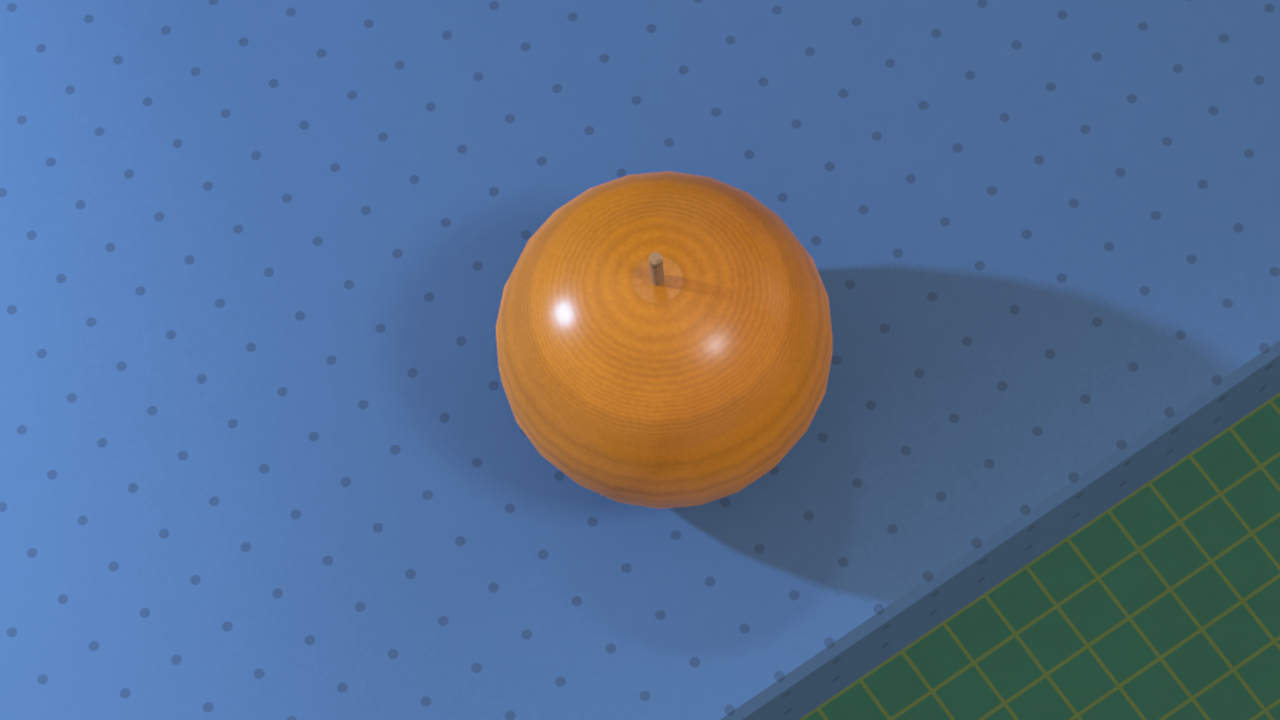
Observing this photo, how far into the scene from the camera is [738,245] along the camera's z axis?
72.1 centimetres

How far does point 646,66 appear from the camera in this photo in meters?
0.798

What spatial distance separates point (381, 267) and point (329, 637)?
79mm

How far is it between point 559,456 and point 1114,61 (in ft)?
0.498

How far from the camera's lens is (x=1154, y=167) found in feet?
2.573

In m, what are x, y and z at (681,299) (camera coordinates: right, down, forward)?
(0.008, -0.011, 0.714)

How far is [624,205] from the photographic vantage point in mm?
726

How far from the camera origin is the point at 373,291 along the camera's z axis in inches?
30.79

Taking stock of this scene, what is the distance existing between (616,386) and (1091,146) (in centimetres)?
13.0

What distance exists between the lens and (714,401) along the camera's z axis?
715mm

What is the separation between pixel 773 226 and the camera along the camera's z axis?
0.731m

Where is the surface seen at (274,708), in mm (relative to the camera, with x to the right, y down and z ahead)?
(-71, 68, 751)

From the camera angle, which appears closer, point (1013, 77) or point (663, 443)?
point (663, 443)

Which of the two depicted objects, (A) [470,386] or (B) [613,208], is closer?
(B) [613,208]

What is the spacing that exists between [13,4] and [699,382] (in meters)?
0.190

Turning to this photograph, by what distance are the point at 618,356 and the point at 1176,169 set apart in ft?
0.454

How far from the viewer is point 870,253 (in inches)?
30.71

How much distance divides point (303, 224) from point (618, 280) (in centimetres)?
9.8

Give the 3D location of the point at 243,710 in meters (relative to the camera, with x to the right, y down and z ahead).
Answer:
(-0.077, 0.068, 0.751)

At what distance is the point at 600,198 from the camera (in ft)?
2.398
